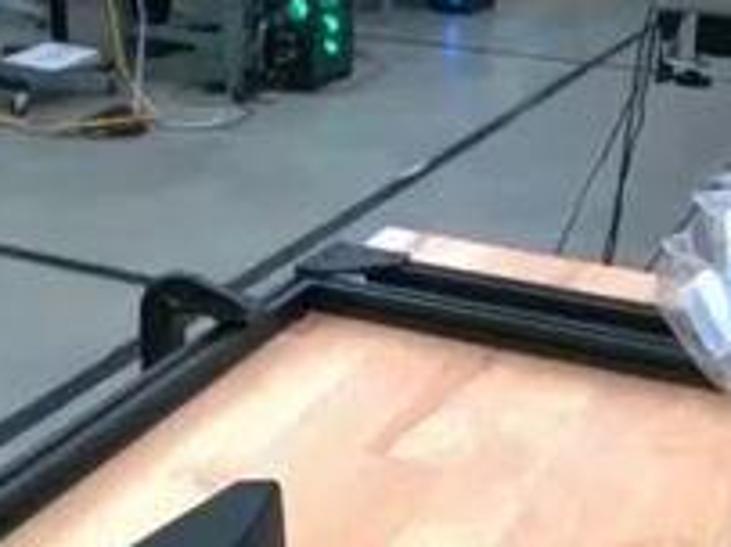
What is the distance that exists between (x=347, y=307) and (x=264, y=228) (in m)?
2.730

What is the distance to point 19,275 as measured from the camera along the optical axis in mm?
3138

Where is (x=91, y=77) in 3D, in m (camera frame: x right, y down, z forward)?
(-1.146, -0.827, 5.063)

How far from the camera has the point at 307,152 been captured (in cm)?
426.7

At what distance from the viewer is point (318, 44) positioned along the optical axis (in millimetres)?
5232

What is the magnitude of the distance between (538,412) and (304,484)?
0.496 ft

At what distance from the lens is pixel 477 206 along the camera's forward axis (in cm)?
372.1

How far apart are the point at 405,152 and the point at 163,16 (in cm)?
163.8

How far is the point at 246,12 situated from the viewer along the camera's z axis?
5139mm

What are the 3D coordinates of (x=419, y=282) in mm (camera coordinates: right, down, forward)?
(39, 7, 803)

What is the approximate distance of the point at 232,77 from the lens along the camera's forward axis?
4.990 m

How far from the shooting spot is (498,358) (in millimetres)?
725

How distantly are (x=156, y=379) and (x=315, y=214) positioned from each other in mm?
2958

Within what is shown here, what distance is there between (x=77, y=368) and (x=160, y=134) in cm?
196.8

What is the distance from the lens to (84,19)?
5.385 m

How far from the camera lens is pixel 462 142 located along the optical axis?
4414 millimetres

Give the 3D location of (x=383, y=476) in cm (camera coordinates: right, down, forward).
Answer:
(1.0, 10.3, 59.1)
